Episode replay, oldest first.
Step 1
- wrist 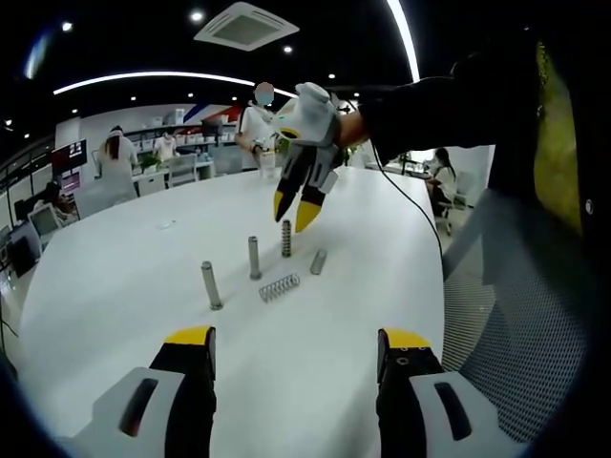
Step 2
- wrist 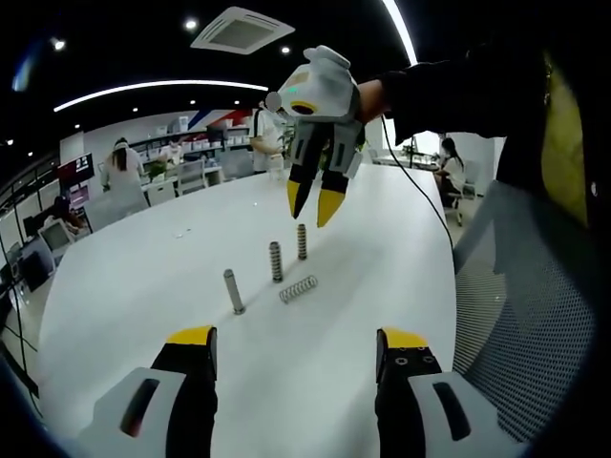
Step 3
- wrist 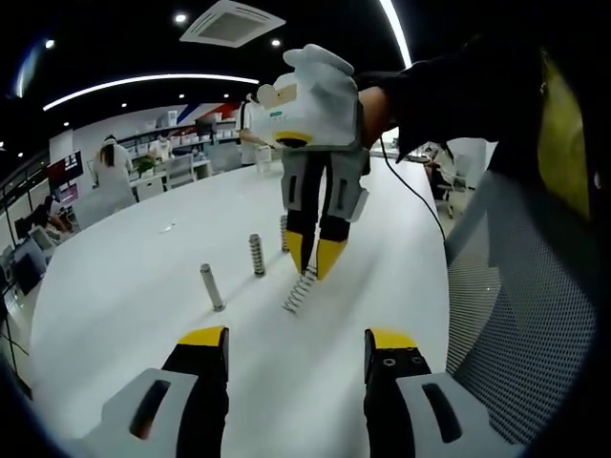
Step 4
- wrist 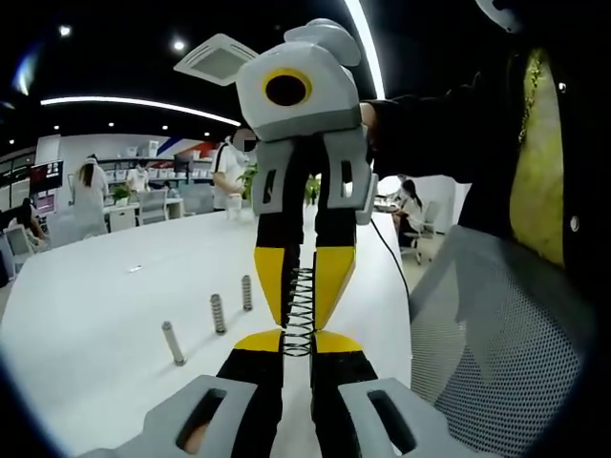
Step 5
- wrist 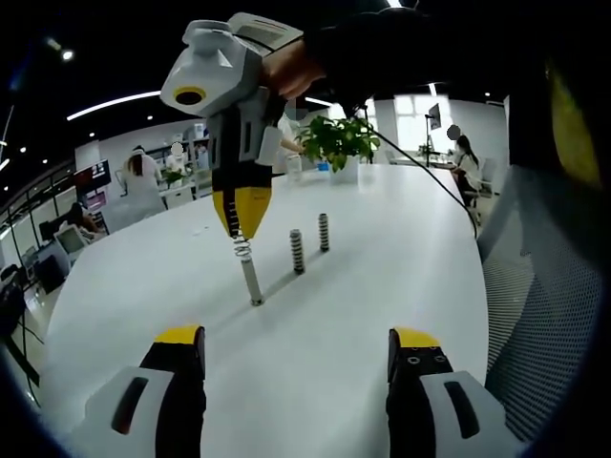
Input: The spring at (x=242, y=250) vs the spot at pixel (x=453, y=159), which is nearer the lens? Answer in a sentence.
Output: Between the spring at (x=242, y=250) and the spot at pixel (x=453, y=159), the one that comes first in depth is the spring at (x=242, y=250).
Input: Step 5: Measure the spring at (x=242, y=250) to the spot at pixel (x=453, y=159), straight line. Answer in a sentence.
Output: The estimated distance from the spot at pixel (x=453, y=159) to the spring at (x=242, y=250) is 128.7 inches.
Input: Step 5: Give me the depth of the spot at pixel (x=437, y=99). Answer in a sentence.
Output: Measured from the camera, the spot at pixel (x=437, y=99) is 127.8 inches away.
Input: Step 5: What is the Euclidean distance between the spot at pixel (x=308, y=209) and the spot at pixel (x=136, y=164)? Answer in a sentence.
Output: The spot at pixel (x=308, y=209) and the spot at pixel (x=136, y=164) are 85.3 inches apart.
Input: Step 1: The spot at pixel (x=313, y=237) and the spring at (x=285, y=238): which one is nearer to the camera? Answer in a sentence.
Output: Of the spot at pixel (x=313, y=237) and the spring at (x=285, y=238), nearest the camera position is the spring at (x=285, y=238).
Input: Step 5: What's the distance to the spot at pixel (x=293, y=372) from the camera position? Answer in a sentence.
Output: The estimated depth of the spot at pixel (x=293, y=372) from the camera is 5.3 inches.
